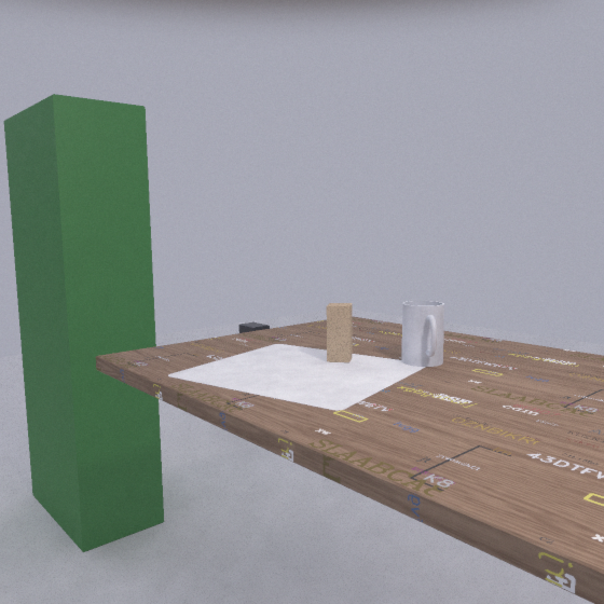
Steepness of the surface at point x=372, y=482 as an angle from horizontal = 90°
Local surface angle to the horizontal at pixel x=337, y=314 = 90°
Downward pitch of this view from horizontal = 8°
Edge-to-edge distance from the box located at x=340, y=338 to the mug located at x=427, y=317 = 0.093 metres
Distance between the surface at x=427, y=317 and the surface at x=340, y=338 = 0.163 metres
